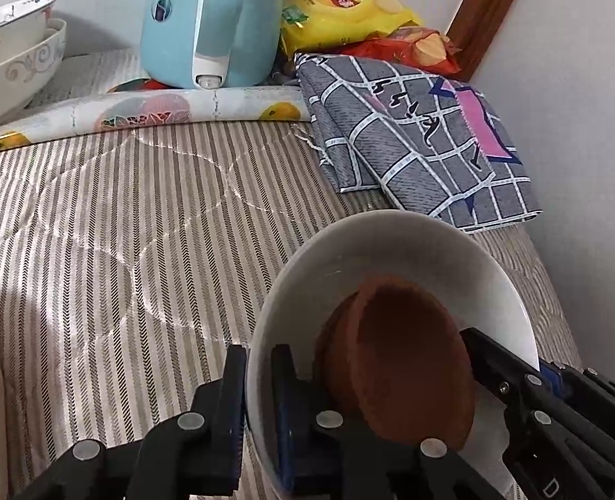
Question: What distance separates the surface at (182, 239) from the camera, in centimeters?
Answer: About 21.2 centimeters from the camera.

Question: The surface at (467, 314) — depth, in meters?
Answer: Maybe 0.142 meters.

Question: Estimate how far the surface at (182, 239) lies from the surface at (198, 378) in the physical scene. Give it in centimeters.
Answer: Somewhere around 9.2 centimeters.

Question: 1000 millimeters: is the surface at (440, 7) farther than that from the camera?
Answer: no

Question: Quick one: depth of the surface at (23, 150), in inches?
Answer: Roughly 8.1 inches.

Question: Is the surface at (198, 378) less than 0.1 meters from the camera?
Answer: no

